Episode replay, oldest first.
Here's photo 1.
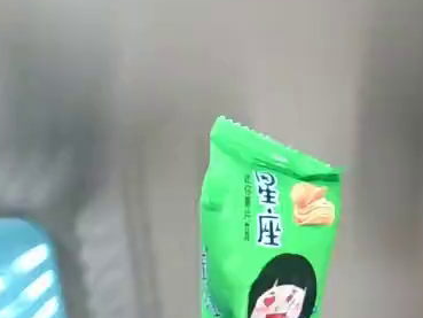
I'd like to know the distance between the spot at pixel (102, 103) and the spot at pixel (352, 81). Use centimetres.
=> 18.6 cm
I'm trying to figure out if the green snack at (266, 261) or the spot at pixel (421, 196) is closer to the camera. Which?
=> The green snack at (266, 261)
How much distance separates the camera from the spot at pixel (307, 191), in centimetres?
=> 14.8 cm
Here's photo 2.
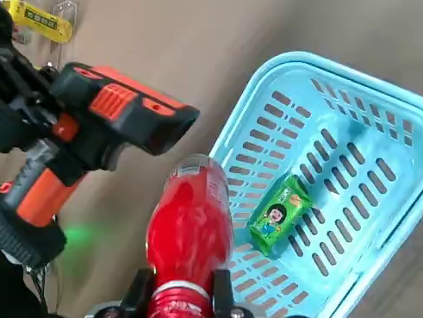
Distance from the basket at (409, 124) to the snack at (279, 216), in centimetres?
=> 24.0 cm
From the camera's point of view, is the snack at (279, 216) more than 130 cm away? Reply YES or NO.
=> NO
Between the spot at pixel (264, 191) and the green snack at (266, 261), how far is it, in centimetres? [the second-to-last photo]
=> 2.3 cm
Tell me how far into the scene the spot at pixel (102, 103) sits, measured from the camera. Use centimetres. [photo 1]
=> 34.0 cm
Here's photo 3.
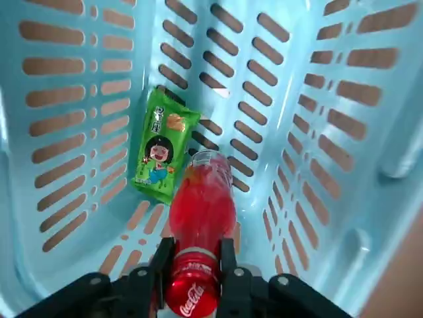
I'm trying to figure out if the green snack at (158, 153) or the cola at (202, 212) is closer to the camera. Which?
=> The cola
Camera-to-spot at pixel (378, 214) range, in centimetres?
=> 12.4 cm
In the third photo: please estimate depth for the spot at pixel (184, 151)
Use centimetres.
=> 28.4 cm
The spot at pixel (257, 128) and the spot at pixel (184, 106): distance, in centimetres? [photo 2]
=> 20.7 cm
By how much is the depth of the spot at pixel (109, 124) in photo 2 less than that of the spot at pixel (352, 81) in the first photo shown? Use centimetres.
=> 8.8 cm
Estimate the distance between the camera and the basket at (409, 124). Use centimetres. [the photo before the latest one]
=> 35.3 cm
